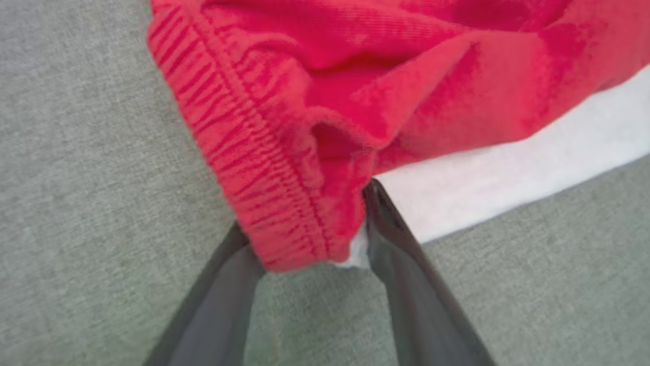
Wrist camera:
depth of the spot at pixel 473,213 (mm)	112
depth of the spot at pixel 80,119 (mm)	89
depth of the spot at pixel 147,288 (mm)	85
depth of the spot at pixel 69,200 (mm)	85
